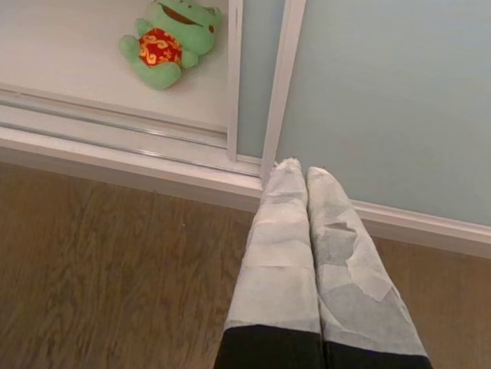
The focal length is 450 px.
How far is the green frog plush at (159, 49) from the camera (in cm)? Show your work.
Actual size ≈ 16.2 cm
Edge pixels: (137, 74), (200, 5)
Apparent size = √((200 − 137)² + (74 − 5)²) = 93 px
Distance = focal length × actual size ÷ apparent size = 450 × 16.2 ÷ 93 = 78.4 cm
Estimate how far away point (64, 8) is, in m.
0.84
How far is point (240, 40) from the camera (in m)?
0.50
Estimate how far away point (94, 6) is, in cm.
84.4
